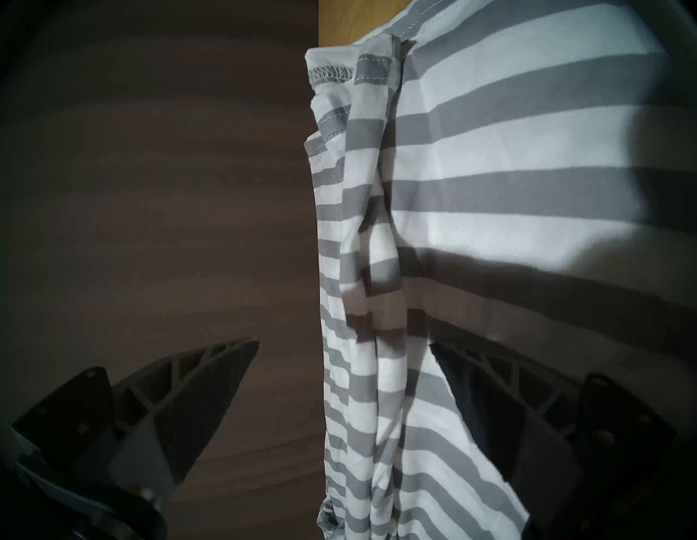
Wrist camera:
(1) In the actual world, the shirt located at column 491, row 189 is how far from point column 310, row 475?
Solution: ~1115 mm
(2) What is the direct line distance between point column 458, row 290 and point column 97, row 230?
Solution: ~771 mm
(3) which one closer to camera, point column 97, row 230 or point column 458, row 290?
Solution: point column 458, row 290
(4) Is it the shirt located at column 491, row 189 or point column 121, row 281 that's farther from the camera?
Solution: point column 121, row 281
(5) please estimate depth for point column 257, row 153
Solution: ~684 mm
